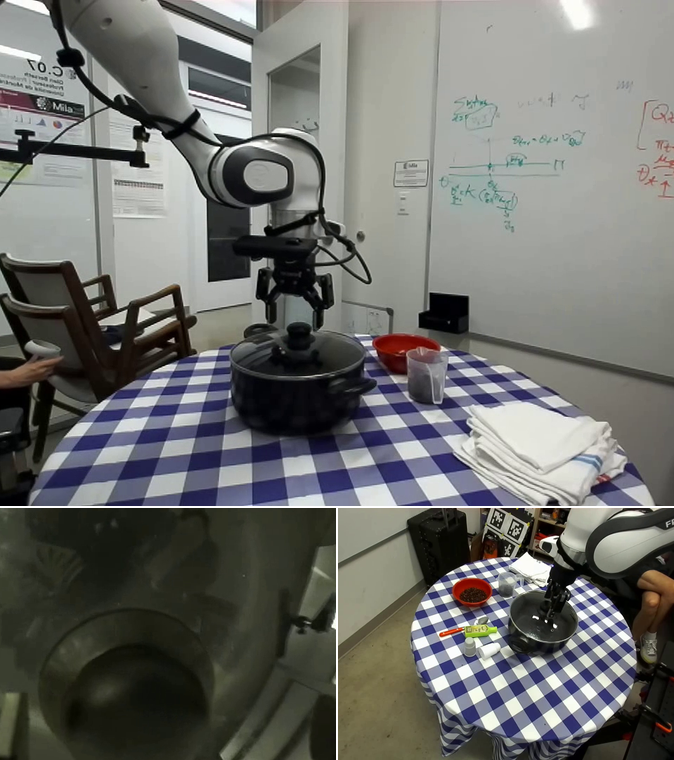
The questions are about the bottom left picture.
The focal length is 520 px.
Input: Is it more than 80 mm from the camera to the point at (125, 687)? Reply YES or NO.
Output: YES
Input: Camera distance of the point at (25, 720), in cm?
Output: 13.5 cm
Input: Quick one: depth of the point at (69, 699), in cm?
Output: 15.9 cm
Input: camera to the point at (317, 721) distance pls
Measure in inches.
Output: 6.6 in
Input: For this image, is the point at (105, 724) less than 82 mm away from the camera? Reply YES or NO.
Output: NO
